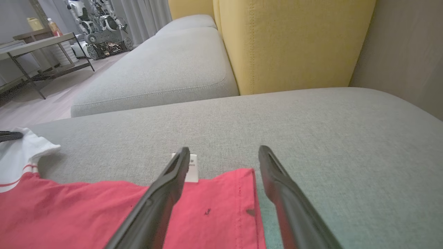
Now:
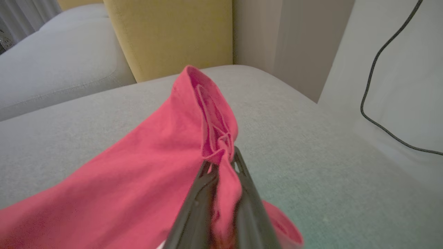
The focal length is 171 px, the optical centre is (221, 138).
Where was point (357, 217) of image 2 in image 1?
out of view
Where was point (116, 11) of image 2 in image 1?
[249, 23]
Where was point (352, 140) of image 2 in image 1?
out of view
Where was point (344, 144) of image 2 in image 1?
out of view
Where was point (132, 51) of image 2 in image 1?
[250, 62]
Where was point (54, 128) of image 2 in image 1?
[191, 128]
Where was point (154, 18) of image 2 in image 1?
[285, 31]
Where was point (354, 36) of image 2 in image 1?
out of view
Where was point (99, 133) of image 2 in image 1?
[237, 144]
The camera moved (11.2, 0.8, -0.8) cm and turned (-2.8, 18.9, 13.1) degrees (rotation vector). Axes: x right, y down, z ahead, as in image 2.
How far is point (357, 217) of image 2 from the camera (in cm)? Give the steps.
Match in image 1: out of view, so can't triangulate
Depth ≈ 14.7 cm
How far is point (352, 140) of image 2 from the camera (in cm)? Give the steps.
Match in image 1: out of view, so can't triangulate
Depth ≈ 20.9 cm
